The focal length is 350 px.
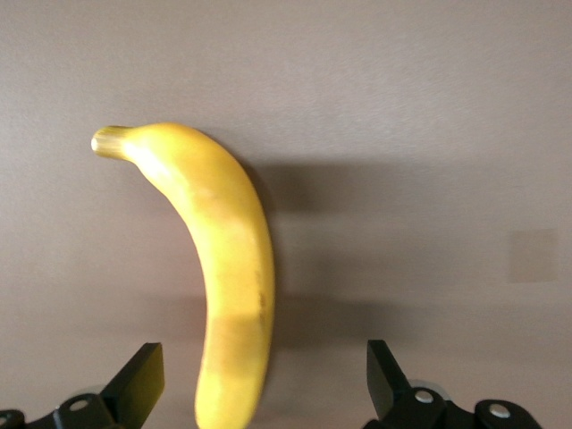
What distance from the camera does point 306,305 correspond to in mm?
204

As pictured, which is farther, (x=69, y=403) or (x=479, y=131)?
(x=479, y=131)

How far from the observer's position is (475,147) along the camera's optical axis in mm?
173

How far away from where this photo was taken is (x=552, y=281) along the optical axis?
0.182 meters

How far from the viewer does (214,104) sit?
0.608ft

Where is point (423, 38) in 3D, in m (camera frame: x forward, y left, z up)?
(0.166, -0.065, 0.087)

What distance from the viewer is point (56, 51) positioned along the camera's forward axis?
0.619ft

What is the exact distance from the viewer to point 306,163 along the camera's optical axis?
186mm

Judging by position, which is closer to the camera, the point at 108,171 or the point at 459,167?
the point at 459,167

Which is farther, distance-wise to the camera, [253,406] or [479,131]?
[253,406]

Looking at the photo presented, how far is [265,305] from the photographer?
0.181 meters

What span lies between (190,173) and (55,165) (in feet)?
0.322

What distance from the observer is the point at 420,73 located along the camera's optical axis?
16.9 centimetres

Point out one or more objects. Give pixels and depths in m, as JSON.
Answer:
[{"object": "long curved yellow banana", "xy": [229, 268], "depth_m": 0.172}]

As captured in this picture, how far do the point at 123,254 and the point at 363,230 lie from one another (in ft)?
0.472

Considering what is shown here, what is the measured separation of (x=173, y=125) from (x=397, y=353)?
17.8 cm

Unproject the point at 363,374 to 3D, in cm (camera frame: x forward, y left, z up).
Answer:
(20.8, -4.5, -9.5)

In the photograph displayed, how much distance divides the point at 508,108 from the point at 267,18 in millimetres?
127
